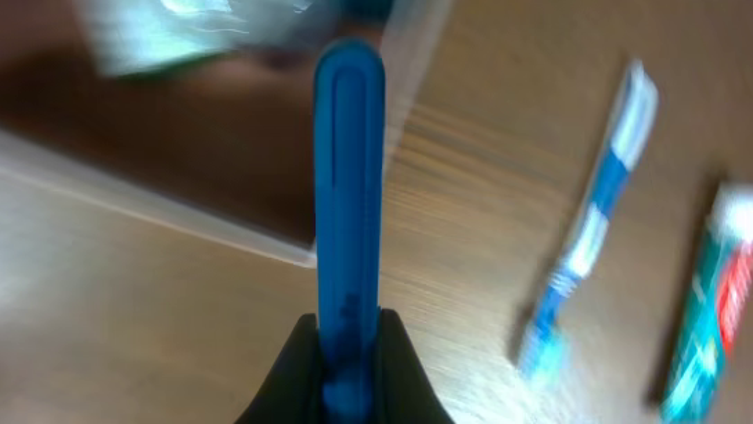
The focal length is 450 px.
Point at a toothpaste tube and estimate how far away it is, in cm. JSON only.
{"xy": [730, 248], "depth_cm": 24.8}
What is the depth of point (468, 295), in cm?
27.7
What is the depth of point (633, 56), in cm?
25.7
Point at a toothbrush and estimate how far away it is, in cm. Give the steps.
Location: (541, 352)
Opposite edges: (529, 383), (646, 74)
Apparent span = sqrt((646 - 529)^2 + (383 - 74)^2) = 330 px
True span ≈ 19.9 cm
Distance = focal length * true span / apparent span = 450 * 19.9 / 330 = 27.1 cm
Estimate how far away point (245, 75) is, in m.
0.27
